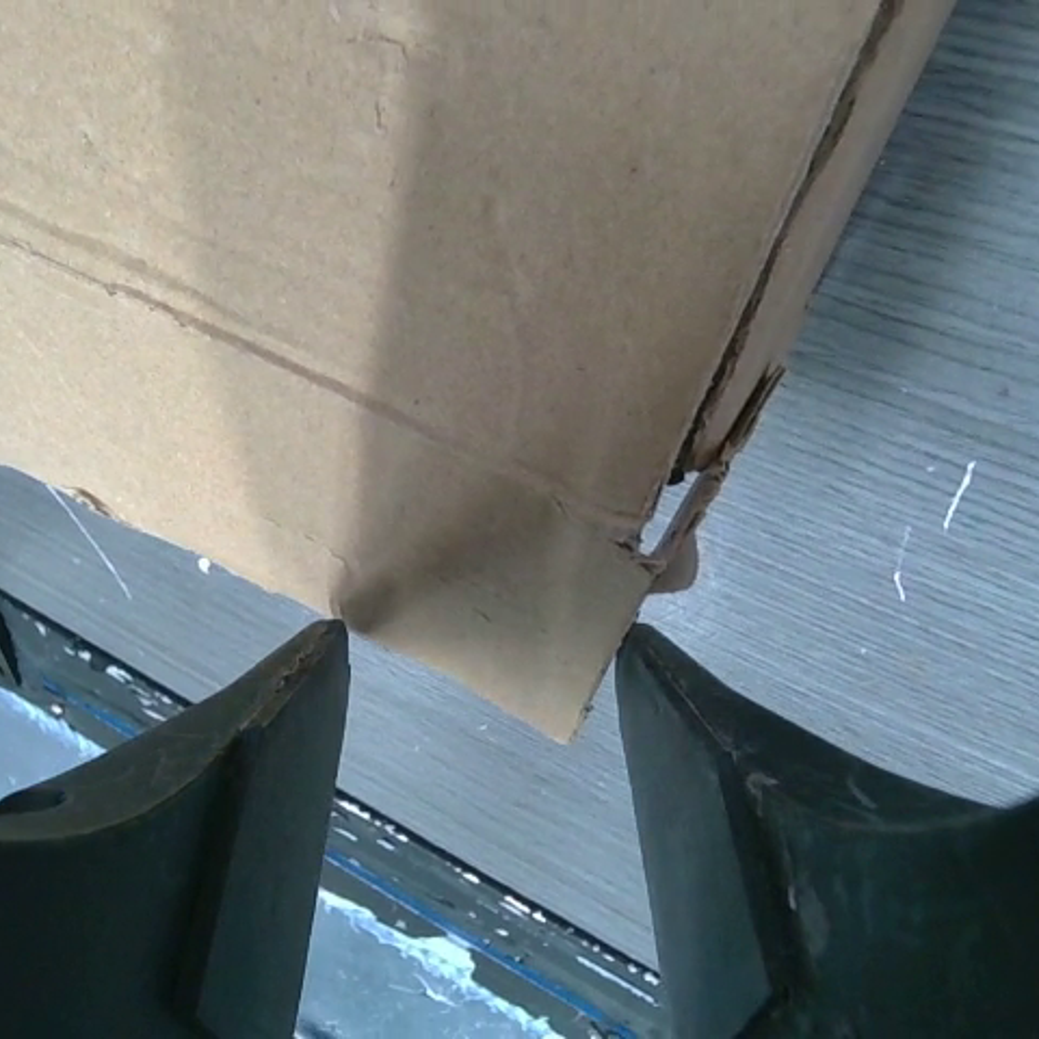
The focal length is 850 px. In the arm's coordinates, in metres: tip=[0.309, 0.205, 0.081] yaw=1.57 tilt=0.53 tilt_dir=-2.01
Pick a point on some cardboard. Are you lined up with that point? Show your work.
Cardboard: pixel (371, 293)
Going straight down, the gripper lands at: (473, 631)
Error right in the image ≈ -0.008 m
Error up in the image ≈ 0.064 m
Image right, in the arm's axes = (cos(yaw), sin(yaw)) = (cos(1.57), sin(1.57)) = (0.001, 1.000)
Image up, in the arm's axes = (-sin(yaw), cos(yaw)) = (-1.000, 0.001)
Move = error right × image right + error up × image up = -0.008 × (0.001, 1.000) + 0.064 × (-1.000, 0.001) = (-0.064, -0.008) m
Target = tip + move = (0.309, 0.205) + (-0.064, -0.008) = (0.245, 0.197) m
Length of the move = √((-0.064)² + (-0.008)²) = 0.064 m
Lined up (within 0.02 m)? 0.064 ≥ 0.02, so no
